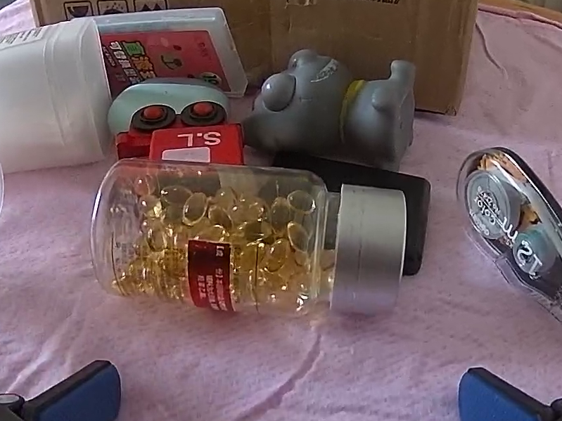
Between the jar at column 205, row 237 and the silver cap at column 373, row 214, the bigger one in real life is the jar.
compared to the jar, the silver cap at column 373, row 214 is more to the right in this shot.
